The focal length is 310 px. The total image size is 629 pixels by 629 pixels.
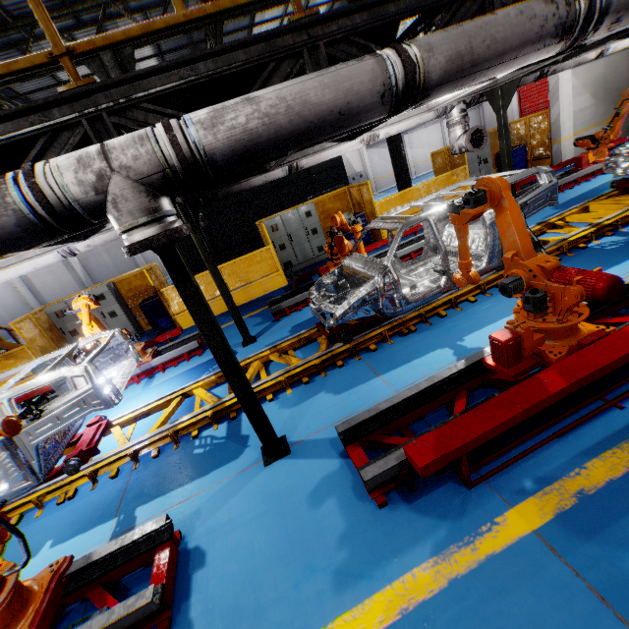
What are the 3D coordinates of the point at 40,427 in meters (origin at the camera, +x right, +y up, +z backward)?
(-3.68, -1.51, -4.23)

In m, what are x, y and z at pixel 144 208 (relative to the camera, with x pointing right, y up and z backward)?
(-1.31, 0.82, -2.43)

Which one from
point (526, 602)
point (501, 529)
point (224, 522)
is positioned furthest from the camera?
point (224, 522)

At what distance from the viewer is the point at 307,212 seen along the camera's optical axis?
11945mm

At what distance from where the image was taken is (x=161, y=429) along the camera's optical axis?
5.06 meters

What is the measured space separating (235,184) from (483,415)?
6.17 metres

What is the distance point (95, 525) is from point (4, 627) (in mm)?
1472

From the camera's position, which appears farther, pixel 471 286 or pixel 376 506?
pixel 471 286

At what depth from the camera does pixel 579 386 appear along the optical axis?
2.84 meters

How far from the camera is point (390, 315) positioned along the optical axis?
215 inches

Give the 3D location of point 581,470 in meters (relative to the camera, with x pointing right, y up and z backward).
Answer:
(2.30, -1.34, -2.71)

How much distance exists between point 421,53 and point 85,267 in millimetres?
27462

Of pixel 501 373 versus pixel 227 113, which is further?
pixel 501 373

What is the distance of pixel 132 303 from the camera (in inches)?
466

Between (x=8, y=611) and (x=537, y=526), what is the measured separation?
14.5 ft

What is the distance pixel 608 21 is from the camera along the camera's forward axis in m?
3.10

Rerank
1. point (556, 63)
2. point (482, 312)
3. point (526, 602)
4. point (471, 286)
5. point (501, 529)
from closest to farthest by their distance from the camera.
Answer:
point (526, 602)
point (501, 529)
point (482, 312)
point (471, 286)
point (556, 63)

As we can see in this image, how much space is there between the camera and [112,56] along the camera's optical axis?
8.88m

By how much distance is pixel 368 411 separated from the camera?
12.0 ft

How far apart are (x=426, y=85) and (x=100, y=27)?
11.0m

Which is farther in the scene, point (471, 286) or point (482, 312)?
point (471, 286)

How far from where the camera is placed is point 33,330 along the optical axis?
10016mm

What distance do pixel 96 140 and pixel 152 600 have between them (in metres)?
3.86
